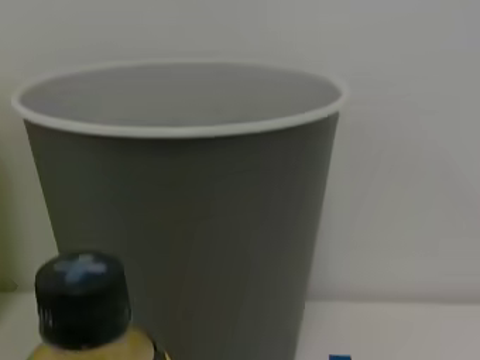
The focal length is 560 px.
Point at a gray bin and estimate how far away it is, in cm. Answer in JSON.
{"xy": [215, 206], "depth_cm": 29.0}
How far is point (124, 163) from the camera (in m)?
0.272
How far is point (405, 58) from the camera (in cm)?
43.6
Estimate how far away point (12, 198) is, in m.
0.504
